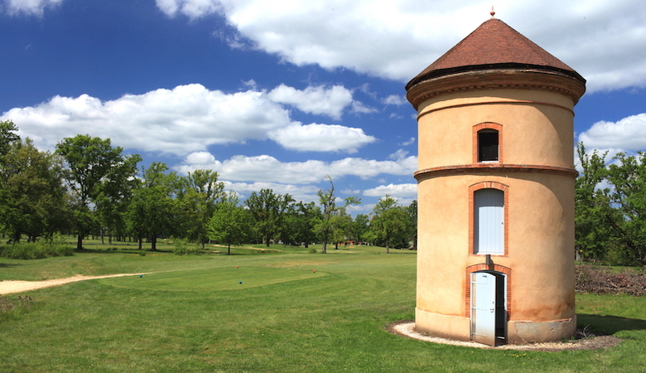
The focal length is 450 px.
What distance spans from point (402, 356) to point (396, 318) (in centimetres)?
586

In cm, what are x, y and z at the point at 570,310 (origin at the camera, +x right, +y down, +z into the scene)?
(811, 406, 1484)

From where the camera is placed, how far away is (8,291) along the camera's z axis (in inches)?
973

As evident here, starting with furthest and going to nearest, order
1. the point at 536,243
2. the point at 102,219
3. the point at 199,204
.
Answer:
the point at 199,204 > the point at 102,219 > the point at 536,243

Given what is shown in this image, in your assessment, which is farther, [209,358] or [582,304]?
[582,304]

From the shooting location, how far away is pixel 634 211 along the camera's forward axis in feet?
147

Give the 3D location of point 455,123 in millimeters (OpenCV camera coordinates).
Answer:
(4428, -2083, 15062)

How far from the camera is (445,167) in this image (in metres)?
14.9

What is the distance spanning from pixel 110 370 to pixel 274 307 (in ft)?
35.2

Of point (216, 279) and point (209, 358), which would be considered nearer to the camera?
point (209, 358)

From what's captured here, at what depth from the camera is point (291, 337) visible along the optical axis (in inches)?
577

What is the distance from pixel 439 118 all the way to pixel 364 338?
7.71m

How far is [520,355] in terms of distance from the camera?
1252cm

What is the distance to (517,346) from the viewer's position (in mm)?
13664

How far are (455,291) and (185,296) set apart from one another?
14002 millimetres

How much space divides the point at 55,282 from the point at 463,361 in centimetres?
2726

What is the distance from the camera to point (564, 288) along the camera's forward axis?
14680mm

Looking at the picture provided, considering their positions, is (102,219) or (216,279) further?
(102,219)

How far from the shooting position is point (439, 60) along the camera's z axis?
16359 mm

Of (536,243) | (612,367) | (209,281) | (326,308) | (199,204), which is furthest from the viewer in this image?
(199,204)

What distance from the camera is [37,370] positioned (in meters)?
10.3

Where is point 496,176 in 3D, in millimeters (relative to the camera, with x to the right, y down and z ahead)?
(5531, -330, 14414)

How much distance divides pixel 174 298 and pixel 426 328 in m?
12.8
